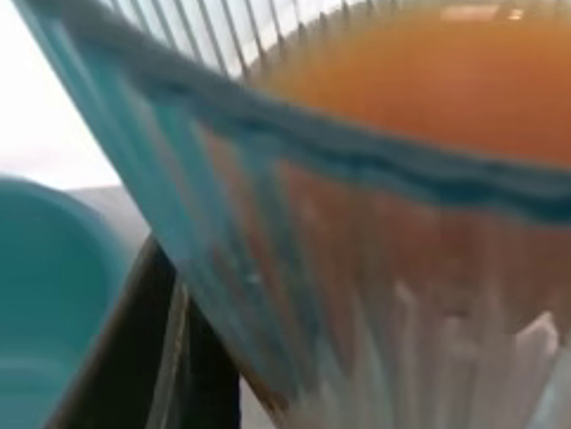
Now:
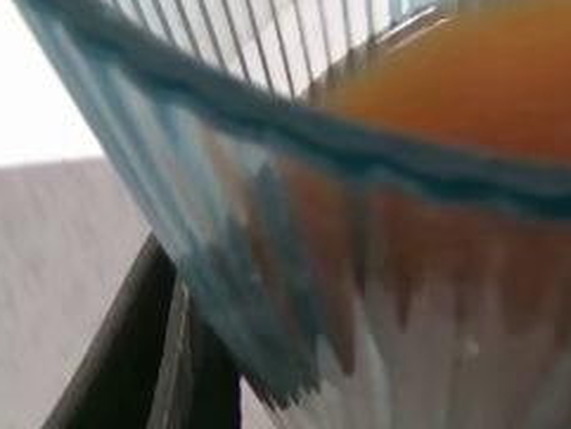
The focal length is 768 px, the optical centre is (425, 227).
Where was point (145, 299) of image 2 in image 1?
on the gripper
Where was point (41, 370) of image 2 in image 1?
out of view
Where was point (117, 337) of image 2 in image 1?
on the gripper
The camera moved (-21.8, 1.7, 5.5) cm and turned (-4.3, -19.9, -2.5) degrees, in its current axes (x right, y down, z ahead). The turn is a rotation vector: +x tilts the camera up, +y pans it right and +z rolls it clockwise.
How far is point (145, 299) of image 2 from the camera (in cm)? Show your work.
Same point in image 1: it moves with the camera, so can't triangulate
Estimated depth ≈ 9.3 cm
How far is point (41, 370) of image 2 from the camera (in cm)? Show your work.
Same point in image 1: out of view, so can't triangulate
Estimated depth ≈ 35.4 cm
